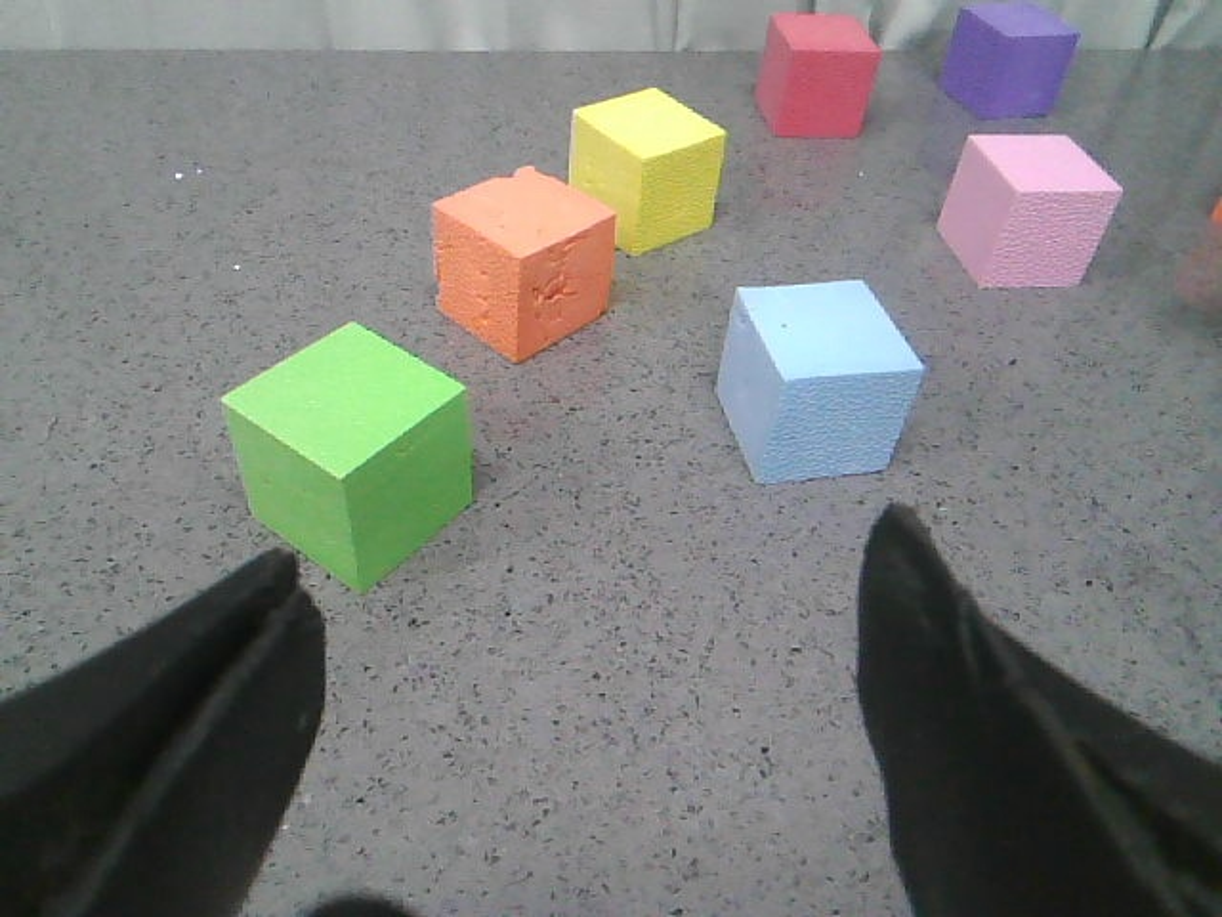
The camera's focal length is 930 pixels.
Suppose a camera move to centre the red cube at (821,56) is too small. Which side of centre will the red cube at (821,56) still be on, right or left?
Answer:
Right.
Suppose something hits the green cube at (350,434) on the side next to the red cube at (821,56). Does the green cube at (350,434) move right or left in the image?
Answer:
Left.
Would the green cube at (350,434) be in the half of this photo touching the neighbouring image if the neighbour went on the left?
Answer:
Yes.
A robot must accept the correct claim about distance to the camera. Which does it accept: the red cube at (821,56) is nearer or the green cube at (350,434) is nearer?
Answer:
The green cube is nearer.
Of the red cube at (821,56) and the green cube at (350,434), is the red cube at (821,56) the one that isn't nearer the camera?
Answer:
Yes.
